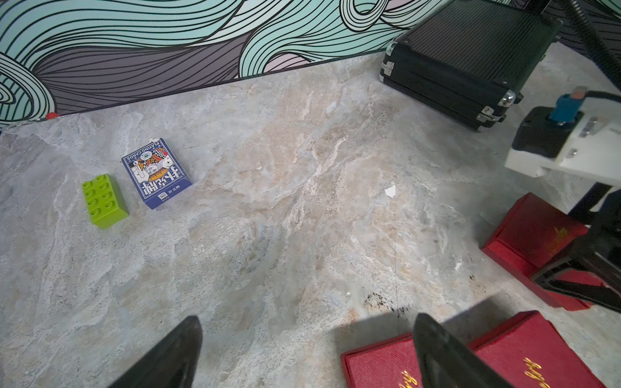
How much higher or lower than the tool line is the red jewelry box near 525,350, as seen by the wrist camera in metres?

Down 0.101 meters.

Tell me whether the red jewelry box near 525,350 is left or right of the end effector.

Right.

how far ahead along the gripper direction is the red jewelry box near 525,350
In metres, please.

0.046 meters.

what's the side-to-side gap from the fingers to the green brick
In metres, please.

Left 0.268 meters.

